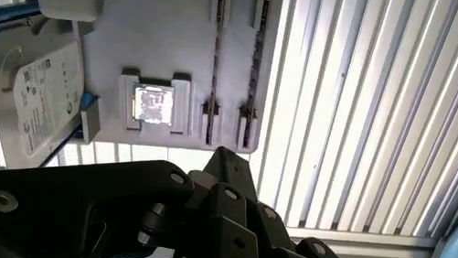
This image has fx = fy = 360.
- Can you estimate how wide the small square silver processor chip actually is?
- 1.4 inches
